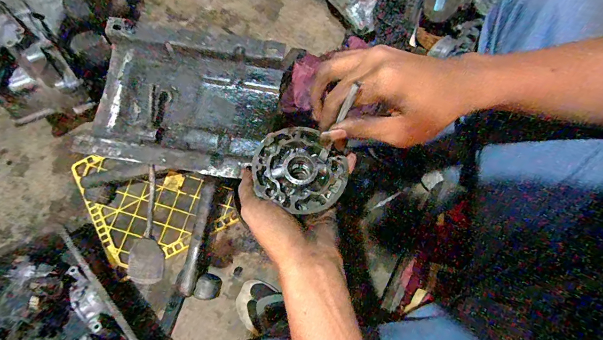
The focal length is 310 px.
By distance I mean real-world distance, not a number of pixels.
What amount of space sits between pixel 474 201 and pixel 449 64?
1.052ft

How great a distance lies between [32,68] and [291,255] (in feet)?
2.20

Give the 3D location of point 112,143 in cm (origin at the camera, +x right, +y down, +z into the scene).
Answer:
(-22.4, -3.1, 37.0)

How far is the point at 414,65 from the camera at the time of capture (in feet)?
0.81

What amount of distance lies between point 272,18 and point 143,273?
728 millimetres

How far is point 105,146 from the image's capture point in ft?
1.21

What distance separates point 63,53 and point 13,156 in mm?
360

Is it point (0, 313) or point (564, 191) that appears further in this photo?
point (0, 313)

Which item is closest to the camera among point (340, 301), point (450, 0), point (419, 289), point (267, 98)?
point (340, 301)

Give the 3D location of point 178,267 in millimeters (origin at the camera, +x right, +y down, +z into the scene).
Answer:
(-295, 232, 748)

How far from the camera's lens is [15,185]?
2.583ft

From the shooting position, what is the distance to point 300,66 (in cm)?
73.1

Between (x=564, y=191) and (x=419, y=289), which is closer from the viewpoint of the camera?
(x=564, y=191)

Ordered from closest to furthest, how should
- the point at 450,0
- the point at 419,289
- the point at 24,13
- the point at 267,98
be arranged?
1. the point at 267,98
2. the point at 419,289
3. the point at 24,13
4. the point at 450,0

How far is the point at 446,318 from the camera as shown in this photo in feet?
1.41

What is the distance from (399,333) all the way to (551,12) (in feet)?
2.39

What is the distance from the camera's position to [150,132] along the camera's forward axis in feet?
1.25

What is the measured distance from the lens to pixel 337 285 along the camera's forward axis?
0.897 feet

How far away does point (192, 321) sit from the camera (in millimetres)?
718

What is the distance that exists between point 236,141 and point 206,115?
0.05m

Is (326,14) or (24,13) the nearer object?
(24,13)

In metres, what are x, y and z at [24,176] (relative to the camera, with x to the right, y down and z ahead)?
(-0.700, 0.016, 0.793)

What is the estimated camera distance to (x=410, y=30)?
76.6cm
